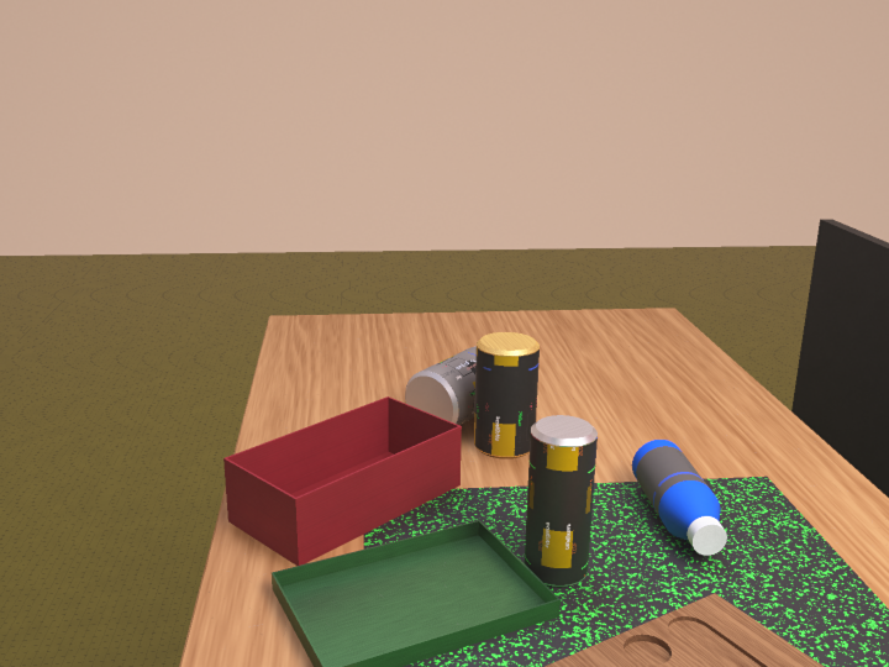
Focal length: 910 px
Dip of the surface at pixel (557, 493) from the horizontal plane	90 deg
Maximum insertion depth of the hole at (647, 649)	0.6 centimetres
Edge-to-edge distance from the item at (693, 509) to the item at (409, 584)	13.8 centimetres
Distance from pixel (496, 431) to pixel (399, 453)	15.5 centimetres
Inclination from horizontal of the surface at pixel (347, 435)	90 deg
